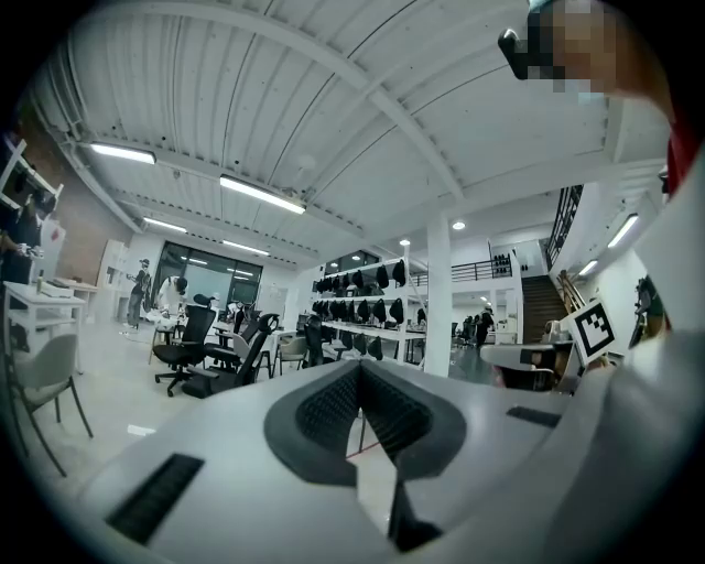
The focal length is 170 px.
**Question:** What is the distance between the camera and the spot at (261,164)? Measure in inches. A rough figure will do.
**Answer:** About 68 inches from the camera.

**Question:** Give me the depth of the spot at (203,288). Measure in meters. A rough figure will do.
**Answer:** The depth is 3.53 meters.

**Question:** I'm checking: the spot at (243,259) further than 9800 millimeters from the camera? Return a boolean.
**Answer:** False

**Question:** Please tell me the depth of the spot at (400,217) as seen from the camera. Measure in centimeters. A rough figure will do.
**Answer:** It's 260 centimeters away.

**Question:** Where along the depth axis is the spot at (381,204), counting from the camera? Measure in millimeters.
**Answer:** It's 2444 millimeters away.

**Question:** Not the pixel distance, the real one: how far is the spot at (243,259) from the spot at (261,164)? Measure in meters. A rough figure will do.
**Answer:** About 3.19 meters, straight-line.

